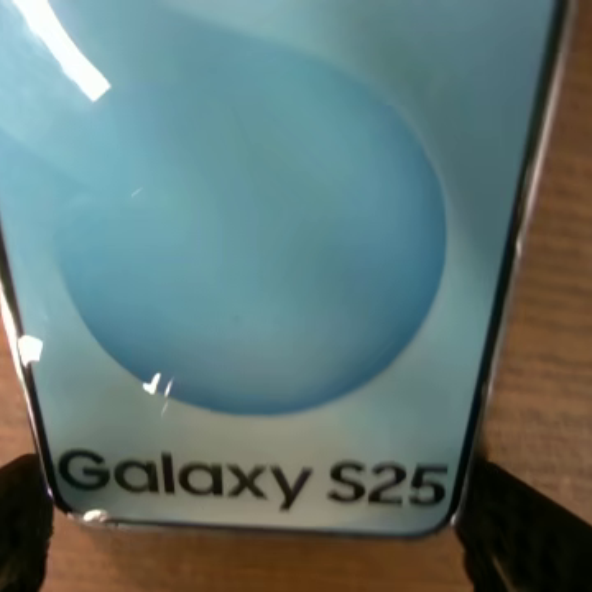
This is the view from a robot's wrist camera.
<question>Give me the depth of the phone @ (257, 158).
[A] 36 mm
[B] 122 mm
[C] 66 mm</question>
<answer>C</answer>
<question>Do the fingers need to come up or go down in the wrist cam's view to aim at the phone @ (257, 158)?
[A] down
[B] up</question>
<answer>B</answer>
